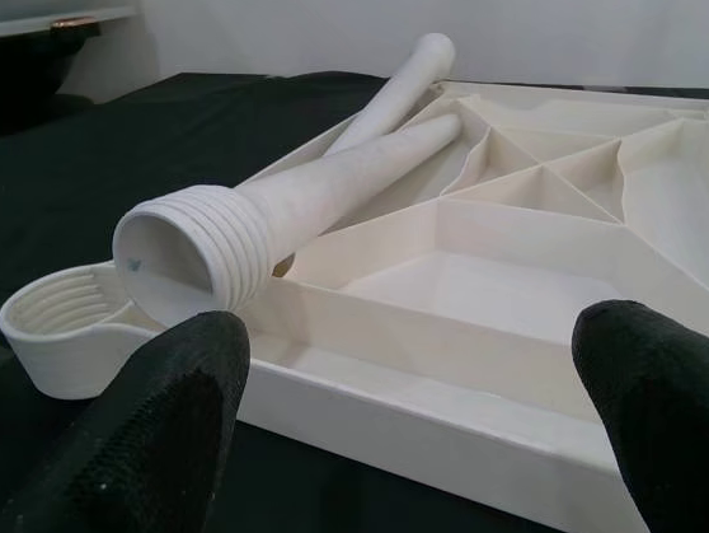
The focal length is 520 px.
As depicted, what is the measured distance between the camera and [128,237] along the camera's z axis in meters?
0.179

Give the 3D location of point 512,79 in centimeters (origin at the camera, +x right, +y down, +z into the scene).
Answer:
(21.3, -25.0, 68.6)

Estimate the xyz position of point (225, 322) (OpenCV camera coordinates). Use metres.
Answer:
(-0.023, 0.010, 0.094)

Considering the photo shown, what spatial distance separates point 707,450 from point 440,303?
0.186m

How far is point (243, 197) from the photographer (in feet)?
0.640

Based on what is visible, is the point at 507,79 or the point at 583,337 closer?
the point at 583,337

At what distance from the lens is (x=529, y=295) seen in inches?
9.75

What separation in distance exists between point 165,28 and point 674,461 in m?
0.911

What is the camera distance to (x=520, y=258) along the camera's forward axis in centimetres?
27.2

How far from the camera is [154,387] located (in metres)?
0.069

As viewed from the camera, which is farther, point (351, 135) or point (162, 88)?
point (162, 88)

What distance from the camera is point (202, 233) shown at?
0.169m

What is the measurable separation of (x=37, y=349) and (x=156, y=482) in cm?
17.2

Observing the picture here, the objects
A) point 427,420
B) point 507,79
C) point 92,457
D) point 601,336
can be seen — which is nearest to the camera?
point 92,457

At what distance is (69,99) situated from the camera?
78.5 cm

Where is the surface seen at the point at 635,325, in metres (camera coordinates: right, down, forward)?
(0.046, 0.010, 0.082)

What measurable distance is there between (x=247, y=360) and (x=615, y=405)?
66 millimetres

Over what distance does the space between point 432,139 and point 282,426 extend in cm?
25.5

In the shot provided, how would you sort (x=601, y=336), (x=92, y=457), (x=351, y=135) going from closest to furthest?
(x=92, y=457)
(x=601, y=336)
(x=351, y=135)

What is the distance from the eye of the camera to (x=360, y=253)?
0.873 feet

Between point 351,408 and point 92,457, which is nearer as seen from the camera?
point 92,457

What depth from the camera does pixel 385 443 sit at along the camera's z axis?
172 millimetres

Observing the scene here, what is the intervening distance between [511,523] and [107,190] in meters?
0.393
